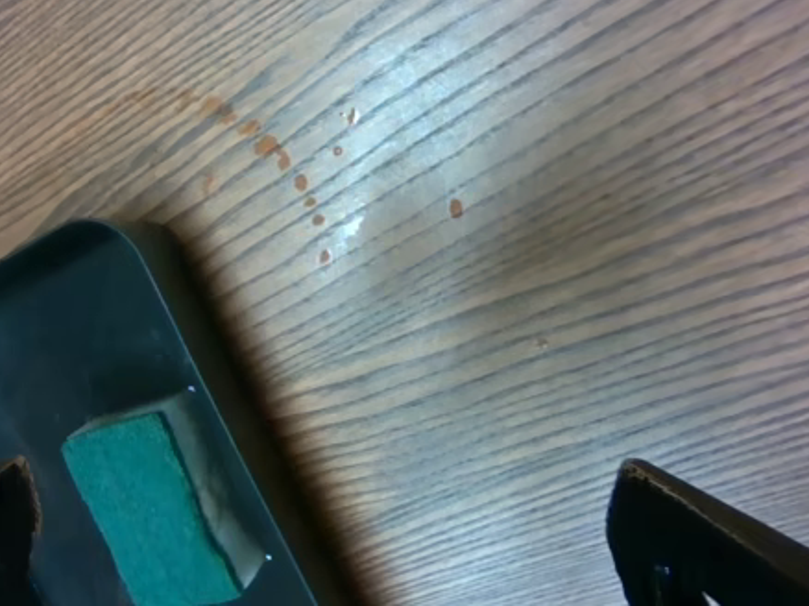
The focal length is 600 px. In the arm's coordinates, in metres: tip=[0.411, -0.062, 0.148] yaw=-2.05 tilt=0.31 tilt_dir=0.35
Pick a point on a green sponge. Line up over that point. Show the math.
Green sponge: at (146, 501)
Spot straight below the gripper: (411, 276)
Error right in the picture ≈ -0.108 m
Error up in the picture ≈ -0.100 m
Picture right, in the arm's axes = (cos(yaw), sin(yaw)) = (cos(-2.05), sin(-2.05)) = (-0.461, -0.887)
Picture up, in the arm's axes = (-sin(yaw), cos(yaw)) = (0.887, -0.461)
Move = error right × picture right + error up × picture up = -0.108 × (-0.461, -0.887) + (-0.100) × (0.887, -0.461) = (-0.039, 0.142) m
Target = tip + move = (0.411, -0.062) + (-0.039, 0.142) = (0.372, 0.080) m
Distance to move = √((-0.039)² + 0.142²) = 0.147 m
Already lined up (within 0.02 m)? 0.147 ≥ 0.02, so no
